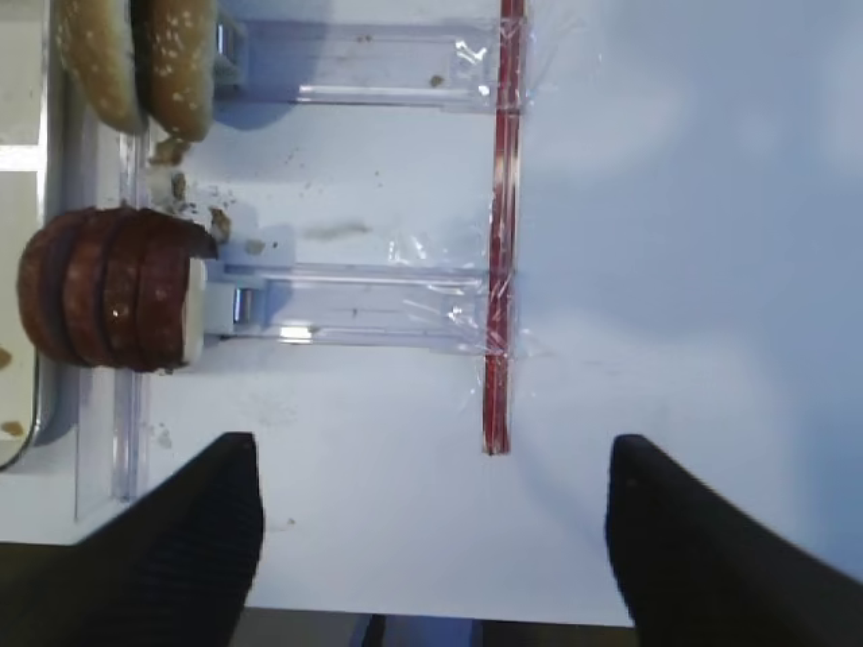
Q1. Work out how far left or right the meat patties at pixel 113,287 is from the claw. Report lengths in mm.
A1. 114 millimeters left.

Q2. What is the remaining forward travel for the fingers to reach the meat patties at pixel 113,287? Report lengths in mm.
A2. Approximately 125 millimeters.

Q3. How far must you still advance to be level with the red strip at pixel 503,271? Report lengths in mm.
A3. Approximately 178 millimeters.

Q4. I need to line up with the red strip at pixel 503,271. How far sideways? Report lengths in mm.
A4. 32 millimeters right.

